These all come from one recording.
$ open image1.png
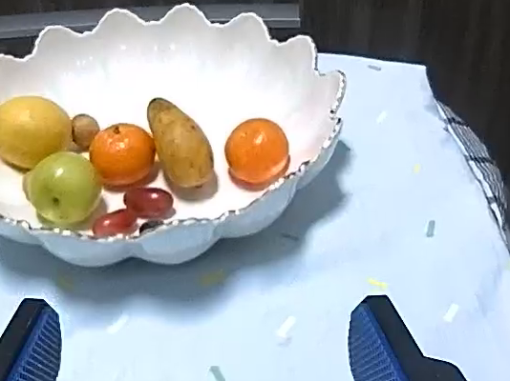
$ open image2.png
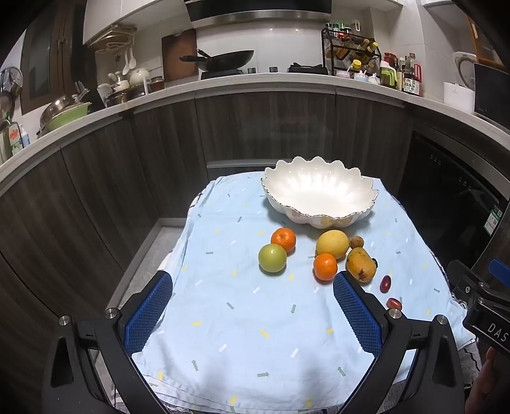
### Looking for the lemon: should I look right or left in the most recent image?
Right

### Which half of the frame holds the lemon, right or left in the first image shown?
Left

